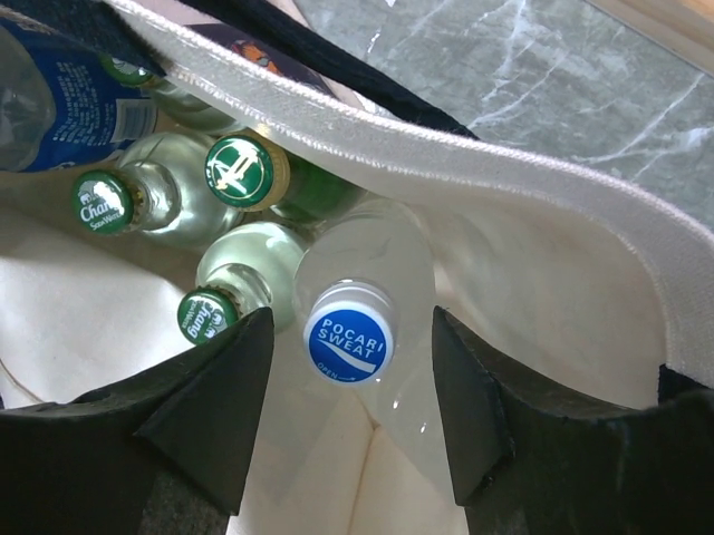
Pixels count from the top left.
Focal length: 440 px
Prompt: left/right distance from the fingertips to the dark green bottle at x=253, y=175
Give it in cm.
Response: left: 3.3

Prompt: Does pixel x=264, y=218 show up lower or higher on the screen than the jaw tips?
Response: higher

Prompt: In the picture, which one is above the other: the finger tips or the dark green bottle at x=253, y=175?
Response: the dark green bottle at x=253, y=175

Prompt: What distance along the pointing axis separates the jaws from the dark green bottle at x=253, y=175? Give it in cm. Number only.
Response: 3.8

